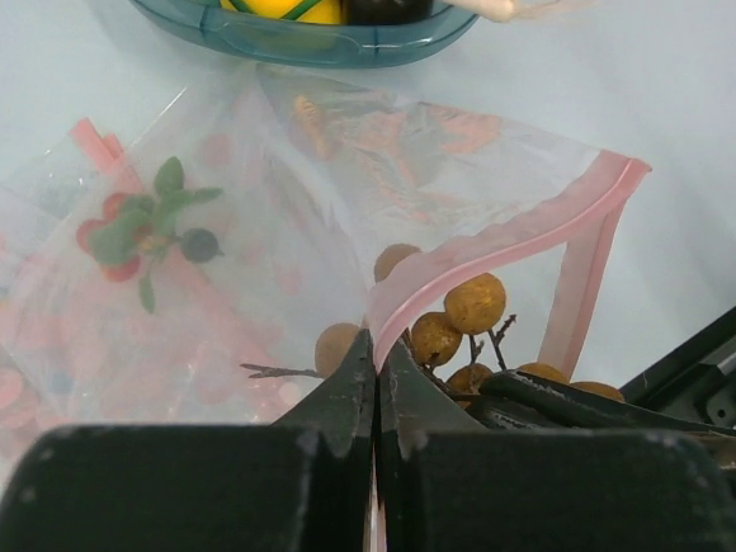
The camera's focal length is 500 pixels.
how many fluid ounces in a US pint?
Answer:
16 US fluid ounces
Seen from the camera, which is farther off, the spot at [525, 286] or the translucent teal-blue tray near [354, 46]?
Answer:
the spot at [525, 286]
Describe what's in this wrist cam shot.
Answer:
A dark gripper is pinching the pink-trimmed edge of a clear plastic bag on a white surface, with small brownish-yellow round fruits on twigs by the opening and part of a teal container at the top.
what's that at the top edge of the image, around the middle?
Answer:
It's a translucent teal-blue container with something yellow and something dark in it.
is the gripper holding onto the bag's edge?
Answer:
Yes, it looks pinched between the fingers.
